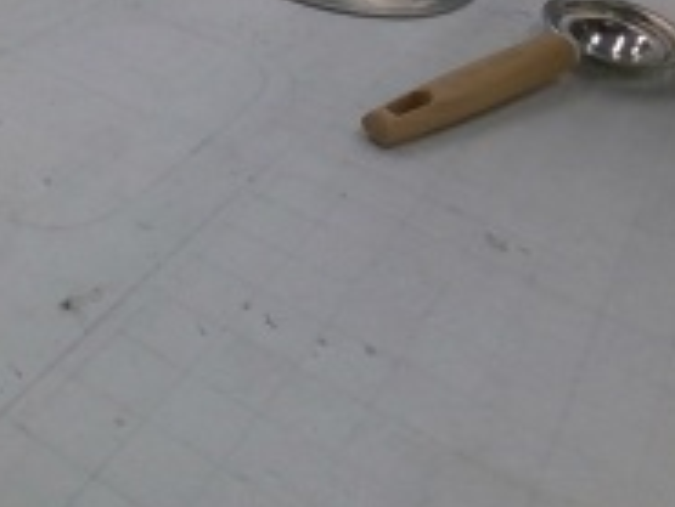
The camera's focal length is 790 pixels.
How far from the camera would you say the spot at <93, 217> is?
roughly 26 centimeters
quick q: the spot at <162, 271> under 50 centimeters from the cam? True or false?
true
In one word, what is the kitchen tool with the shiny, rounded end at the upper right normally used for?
Scooping
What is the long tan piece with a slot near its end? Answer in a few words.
A utensil's wooden handle
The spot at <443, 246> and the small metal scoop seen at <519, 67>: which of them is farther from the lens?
the small metal scoop seen at <519, 67>
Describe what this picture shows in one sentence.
A metal utensil with a wooden handle lies on a pale, marked surface with faint grid lines, and part of another shiny metal object is visible at the top edge.
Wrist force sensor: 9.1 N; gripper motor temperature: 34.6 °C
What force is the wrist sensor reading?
The wrist force sensor reads 9.1 N.
